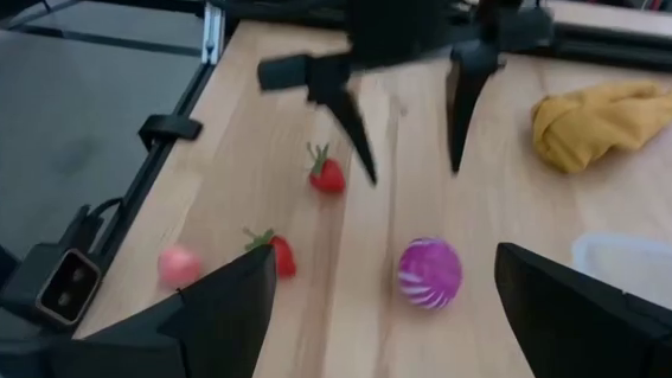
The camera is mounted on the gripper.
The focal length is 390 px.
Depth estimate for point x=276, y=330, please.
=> 291 millimetres
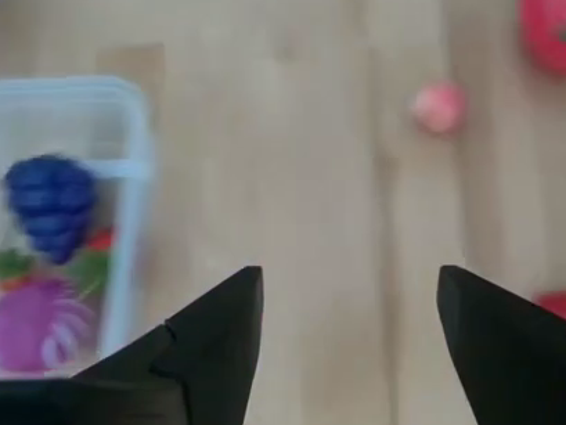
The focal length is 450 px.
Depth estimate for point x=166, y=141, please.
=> 302 millimetres
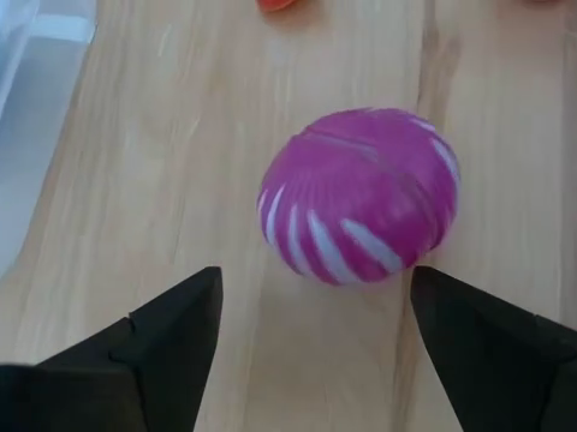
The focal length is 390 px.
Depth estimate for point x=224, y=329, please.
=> 135 millimetres
